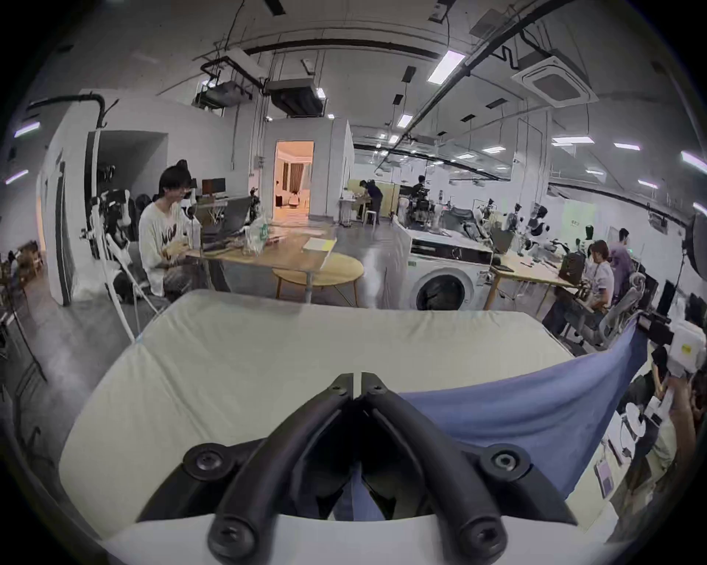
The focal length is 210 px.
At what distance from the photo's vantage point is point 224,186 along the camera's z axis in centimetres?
412.5

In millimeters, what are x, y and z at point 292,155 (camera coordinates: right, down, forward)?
(-1862, -3907, 5488)

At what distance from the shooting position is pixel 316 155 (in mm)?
5016

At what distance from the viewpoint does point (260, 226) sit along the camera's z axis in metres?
0.897

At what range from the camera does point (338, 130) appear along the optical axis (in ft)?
15.562

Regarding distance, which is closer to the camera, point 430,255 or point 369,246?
point 430,255

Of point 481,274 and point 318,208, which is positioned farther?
point 318,208

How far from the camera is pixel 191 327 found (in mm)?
638

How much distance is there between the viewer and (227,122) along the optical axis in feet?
12.380

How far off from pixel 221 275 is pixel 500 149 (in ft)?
26.480

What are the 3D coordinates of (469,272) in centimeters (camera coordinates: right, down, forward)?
(73.2, -7.1, 120.0)

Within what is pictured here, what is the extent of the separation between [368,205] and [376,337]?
6033 millimetres

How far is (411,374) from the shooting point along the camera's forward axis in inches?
23.81

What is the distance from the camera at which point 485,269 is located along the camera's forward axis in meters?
1.191

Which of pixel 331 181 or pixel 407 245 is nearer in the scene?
pixel 407 245

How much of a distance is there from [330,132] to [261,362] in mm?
6043

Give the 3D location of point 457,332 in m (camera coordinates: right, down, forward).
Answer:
(0.448, 0.215, 0.823)

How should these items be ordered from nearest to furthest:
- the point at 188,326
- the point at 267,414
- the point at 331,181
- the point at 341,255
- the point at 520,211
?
the point at 267,414, the point at 188,326, the point at 341,255, the point at 520,211, the point at 331,181

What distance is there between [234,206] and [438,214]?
2083 mm

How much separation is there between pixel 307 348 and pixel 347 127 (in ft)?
20.045

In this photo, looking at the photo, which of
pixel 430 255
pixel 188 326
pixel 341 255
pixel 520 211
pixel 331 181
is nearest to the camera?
pixel 188 326

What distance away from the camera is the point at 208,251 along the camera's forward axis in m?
0.910

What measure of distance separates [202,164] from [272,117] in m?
2.581
